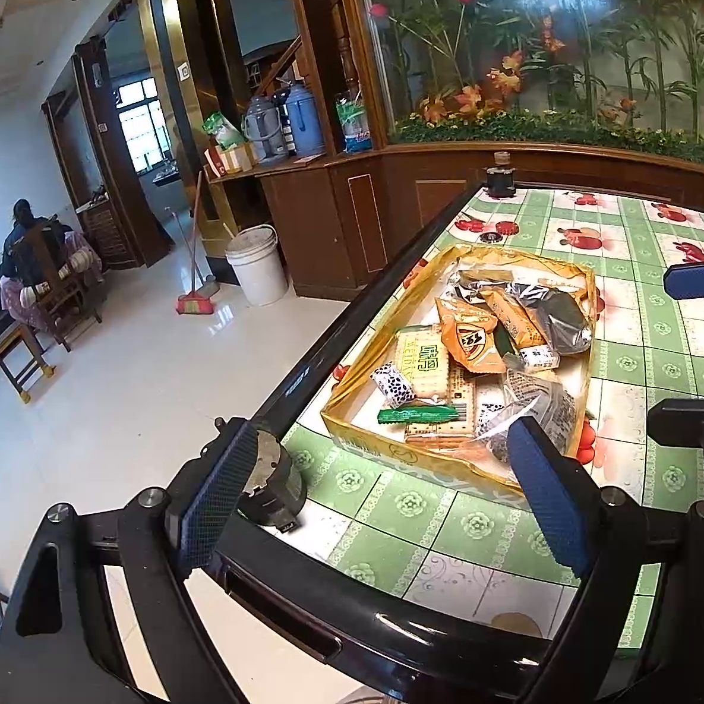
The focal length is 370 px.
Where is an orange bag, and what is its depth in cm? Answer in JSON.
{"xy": [468, 336], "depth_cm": 30.7}
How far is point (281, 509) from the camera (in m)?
0.227
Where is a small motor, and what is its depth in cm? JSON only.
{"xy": [275, 476], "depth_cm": 22.1}
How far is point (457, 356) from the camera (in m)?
0.288
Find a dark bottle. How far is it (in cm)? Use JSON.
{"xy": [498, 175], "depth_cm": 68.5}
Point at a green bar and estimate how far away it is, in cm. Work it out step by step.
Position in the image: (413, 414)
Edges: (377, 414), (457, 414)
Size in pixels = 457 - 377 = 80 px
True size ≈ 6.1 cm
Depth = focal length · true size / size in pixels = 370 · 6.1 / 80 = 28.2 cm
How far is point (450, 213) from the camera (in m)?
0.646
